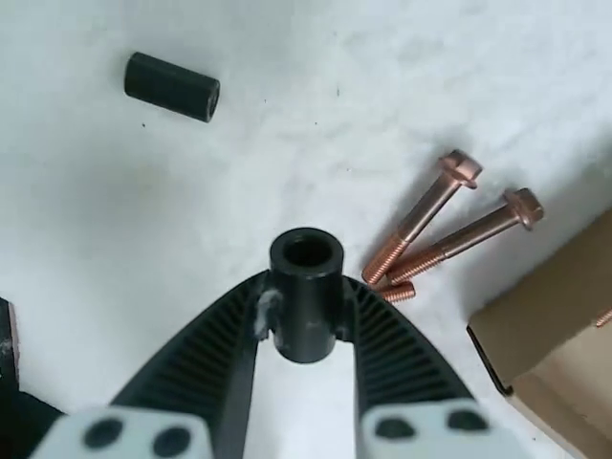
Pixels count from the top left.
[request] Of the black sleeve seen at 306,320 or the loose sleeve seen at 172,86, which would a right-moving sweep hit last?
[reply] The black sleeve.
[request] Asked to hand over the right-hand one of the two as seen in the picture, which would you give, the loose sleeve seen at 172,86 or the black sleeve seen at 306,320?
[reply] The black sleeve.
[request] In top-left-origin pixel coordinates, is the y of the black sleeve seen at 306,320 minus the y of the loose sleeve seen at 172,86 negative or positive?
[reply] Positive.
[request] A rope from the camera is just long enough to reach the loose sleeve seen at 172,86. Would it reach the black sleeve seen at 306,320 too?
[reply] Yes.
